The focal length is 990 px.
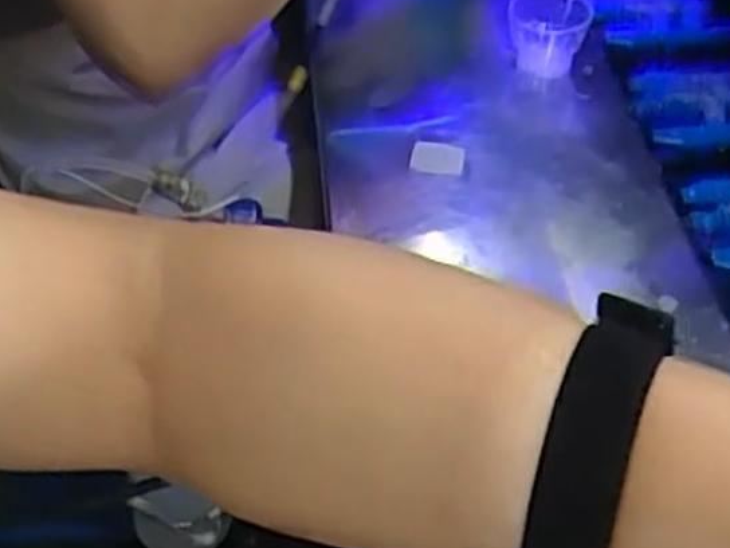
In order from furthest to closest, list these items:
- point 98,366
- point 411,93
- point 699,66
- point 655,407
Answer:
point 411,93 > point 699,66 > point 98,366 > point 655,407

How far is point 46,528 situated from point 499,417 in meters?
0.469

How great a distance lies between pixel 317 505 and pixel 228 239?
0.268 feet

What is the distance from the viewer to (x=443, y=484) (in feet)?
0.846

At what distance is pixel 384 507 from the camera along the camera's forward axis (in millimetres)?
268

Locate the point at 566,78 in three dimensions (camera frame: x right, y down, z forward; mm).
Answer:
(164, -159, 814)

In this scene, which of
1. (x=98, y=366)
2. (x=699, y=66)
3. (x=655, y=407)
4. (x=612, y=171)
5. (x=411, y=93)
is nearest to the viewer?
(x=655, y=407)

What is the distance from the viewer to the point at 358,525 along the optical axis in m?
0.275

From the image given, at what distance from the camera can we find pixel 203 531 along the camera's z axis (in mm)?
618

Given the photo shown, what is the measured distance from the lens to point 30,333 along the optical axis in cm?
25.9

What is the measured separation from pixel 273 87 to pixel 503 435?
769mm

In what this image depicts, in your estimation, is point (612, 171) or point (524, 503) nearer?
point (524, 503)

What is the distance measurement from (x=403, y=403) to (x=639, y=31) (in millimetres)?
749

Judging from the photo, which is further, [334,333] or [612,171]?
[612,171]

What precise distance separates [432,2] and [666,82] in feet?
0.726

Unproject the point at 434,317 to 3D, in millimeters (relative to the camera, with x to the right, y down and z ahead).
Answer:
(18, 11, 262)

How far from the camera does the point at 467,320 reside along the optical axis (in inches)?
10.27

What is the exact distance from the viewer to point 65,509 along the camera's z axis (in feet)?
2.093

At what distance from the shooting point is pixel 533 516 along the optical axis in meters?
0.256

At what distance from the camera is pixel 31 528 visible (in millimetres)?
633

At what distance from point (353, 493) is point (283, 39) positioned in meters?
0.799

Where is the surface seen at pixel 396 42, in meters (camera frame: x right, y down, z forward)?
(0.030, -0.225, 0.962)

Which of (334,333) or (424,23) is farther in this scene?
(424,23)
